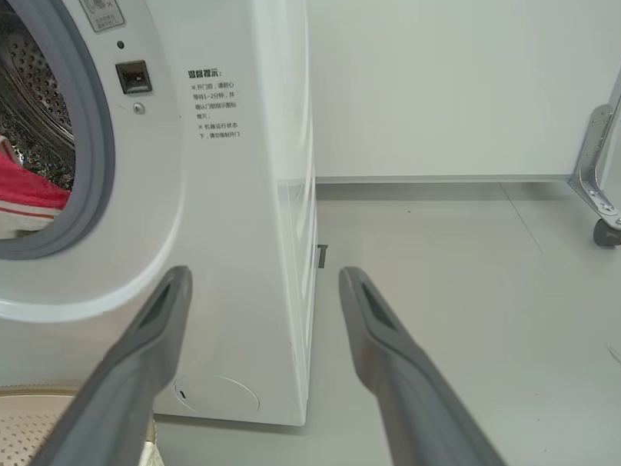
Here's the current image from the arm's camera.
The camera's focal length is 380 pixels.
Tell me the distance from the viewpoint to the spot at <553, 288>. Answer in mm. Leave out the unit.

718

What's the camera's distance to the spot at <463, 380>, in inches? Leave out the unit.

22.0

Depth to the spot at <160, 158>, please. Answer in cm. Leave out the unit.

28.0

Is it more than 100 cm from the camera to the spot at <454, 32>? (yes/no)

No

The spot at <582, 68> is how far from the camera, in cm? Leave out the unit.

76.9

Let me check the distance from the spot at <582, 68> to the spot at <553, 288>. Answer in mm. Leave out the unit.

401

